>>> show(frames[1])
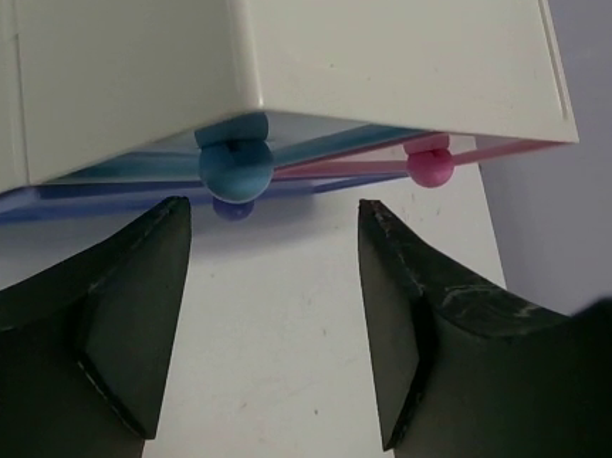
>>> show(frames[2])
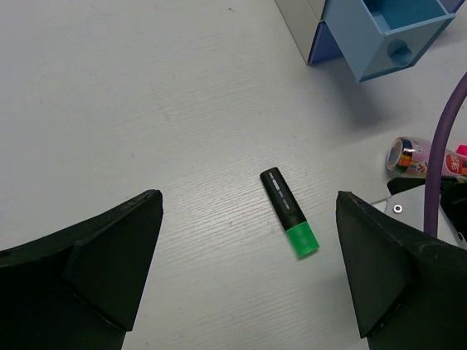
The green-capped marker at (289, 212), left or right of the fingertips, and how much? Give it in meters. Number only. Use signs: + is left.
-0.038

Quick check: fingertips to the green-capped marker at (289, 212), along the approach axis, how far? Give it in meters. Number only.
0.105

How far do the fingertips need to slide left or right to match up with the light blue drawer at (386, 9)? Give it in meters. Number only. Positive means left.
-0.149

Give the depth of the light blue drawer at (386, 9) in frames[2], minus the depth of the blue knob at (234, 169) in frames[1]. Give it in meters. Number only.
0.232

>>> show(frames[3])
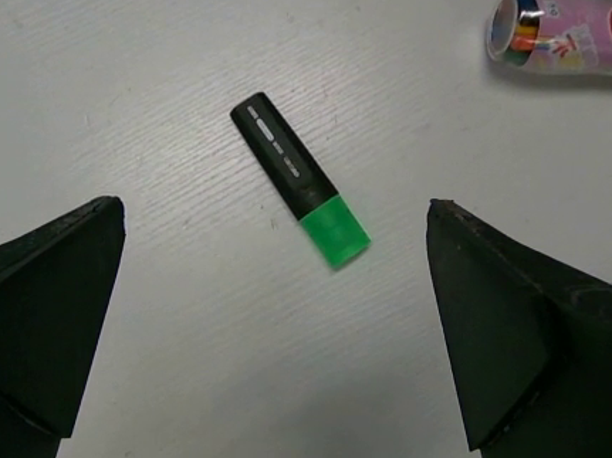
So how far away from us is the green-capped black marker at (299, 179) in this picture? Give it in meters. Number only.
0.304

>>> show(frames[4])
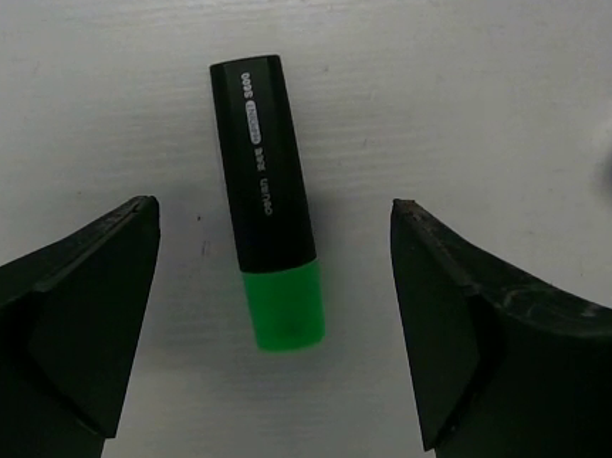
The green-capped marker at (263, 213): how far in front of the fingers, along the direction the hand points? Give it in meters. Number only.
0.021

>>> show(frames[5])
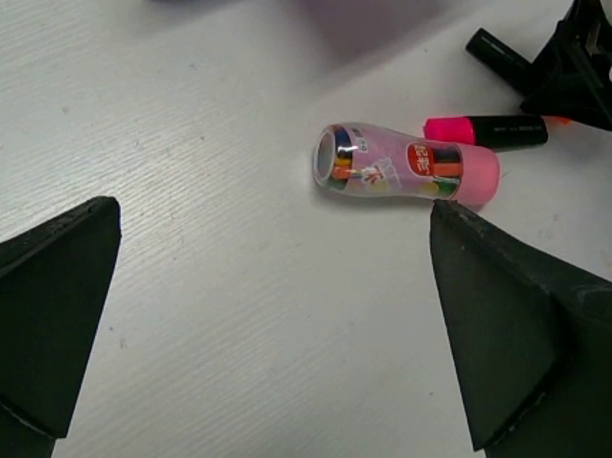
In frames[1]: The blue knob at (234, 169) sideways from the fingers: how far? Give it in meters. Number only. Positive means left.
0.009

